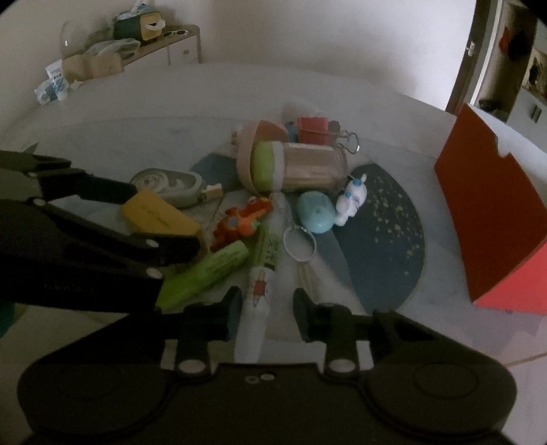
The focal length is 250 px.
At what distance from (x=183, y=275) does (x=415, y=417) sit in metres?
0.16

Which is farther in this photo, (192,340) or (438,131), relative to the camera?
(438,131)

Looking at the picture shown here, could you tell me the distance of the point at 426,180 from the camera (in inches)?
10.87

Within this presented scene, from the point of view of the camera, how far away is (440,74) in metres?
0.85

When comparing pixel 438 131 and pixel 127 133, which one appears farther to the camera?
pixel 438 131

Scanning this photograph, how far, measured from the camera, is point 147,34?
68.6 centimetres

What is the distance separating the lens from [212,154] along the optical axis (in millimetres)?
280

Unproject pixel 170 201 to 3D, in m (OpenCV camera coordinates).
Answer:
(-0.086, -0.029, 0.210)

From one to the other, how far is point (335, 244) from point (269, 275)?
0.07m

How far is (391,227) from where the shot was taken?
0.732 ft

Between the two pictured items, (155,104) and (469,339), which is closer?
(469,339)

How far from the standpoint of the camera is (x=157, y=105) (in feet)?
1.23

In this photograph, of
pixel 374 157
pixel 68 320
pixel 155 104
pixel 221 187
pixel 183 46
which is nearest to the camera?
pixel 68 320

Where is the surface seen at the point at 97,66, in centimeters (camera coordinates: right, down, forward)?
(-53.6, -52.2, 52.6)

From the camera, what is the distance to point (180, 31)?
32.72 inches

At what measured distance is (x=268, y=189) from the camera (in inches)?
8.29

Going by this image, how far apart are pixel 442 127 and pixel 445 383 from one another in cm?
53.9

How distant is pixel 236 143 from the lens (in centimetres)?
27.2

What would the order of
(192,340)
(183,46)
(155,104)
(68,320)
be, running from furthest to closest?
(183,46) → (155,104) → (68,320) → (192,340)

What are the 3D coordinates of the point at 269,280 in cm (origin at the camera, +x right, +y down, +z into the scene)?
(0.0, 3.1, 16.5)

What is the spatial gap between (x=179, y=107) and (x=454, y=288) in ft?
1.48

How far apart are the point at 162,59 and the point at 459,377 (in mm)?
1062

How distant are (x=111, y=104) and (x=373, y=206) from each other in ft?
1.69
